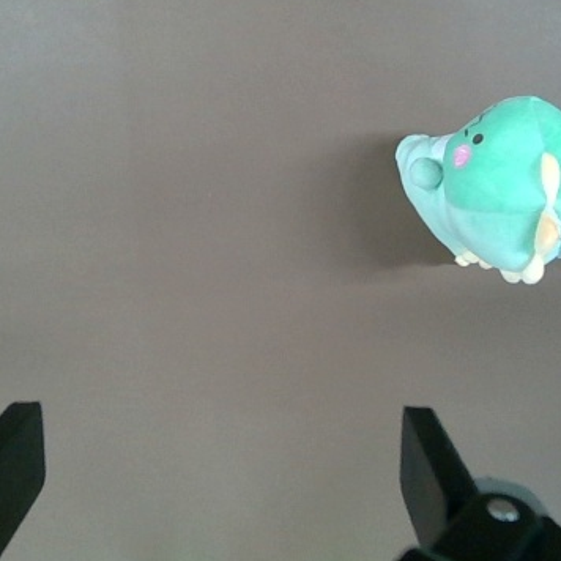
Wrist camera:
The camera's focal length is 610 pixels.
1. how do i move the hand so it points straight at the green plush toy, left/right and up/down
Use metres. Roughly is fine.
Right: 0.17 m, up: 0.04 m.
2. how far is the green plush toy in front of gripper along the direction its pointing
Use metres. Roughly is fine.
0.25 m.
